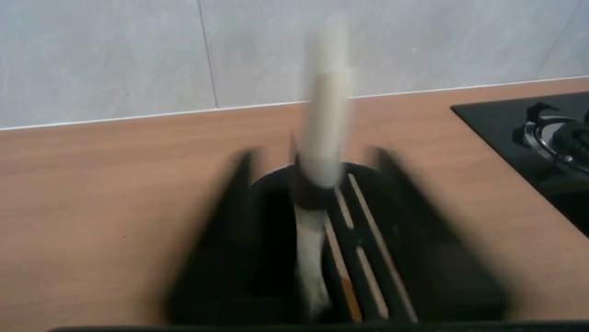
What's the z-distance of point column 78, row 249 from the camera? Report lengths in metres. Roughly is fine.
The camera is 0.38 metres from point column 78, row 249.
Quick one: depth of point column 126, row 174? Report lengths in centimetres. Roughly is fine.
Looks like 48 centimetres.
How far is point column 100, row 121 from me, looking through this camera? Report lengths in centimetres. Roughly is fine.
It's 59 centimetres away.
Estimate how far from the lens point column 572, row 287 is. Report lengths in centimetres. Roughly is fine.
Point column 572, row 287 sits about 32 centimetres away.
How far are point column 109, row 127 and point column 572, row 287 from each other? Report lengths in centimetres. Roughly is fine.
The distance is about 73 centimetres.
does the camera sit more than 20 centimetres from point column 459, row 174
Yes
